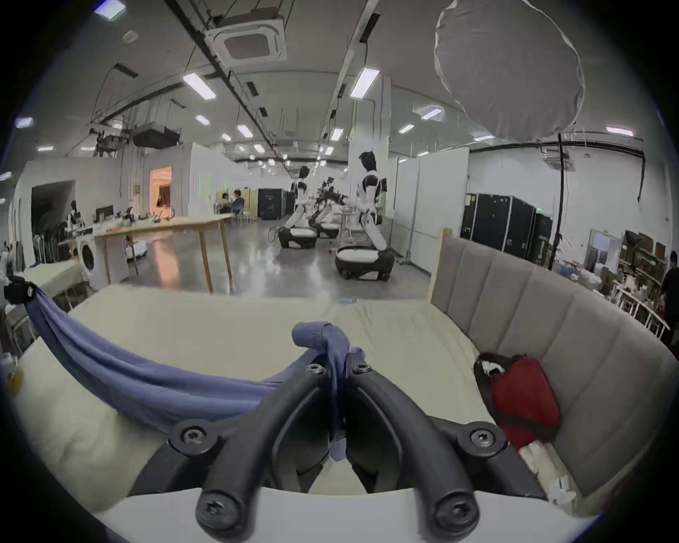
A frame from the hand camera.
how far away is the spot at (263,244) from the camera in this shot 3908 millimetres.
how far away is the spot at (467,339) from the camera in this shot 623 millimetres.
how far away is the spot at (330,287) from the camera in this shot 2173 millimetres.
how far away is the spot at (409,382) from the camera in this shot 471 millimetres.
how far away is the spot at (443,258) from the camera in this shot 864 millimetres.
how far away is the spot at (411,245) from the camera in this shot 3141 millimetres.
